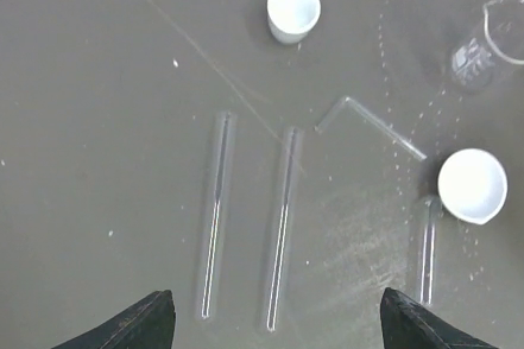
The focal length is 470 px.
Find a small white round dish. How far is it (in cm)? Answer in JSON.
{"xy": [473, 185], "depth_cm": 41.5}
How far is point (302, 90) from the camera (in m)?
0.42
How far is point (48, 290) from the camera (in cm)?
37.9
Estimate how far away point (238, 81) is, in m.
0.41
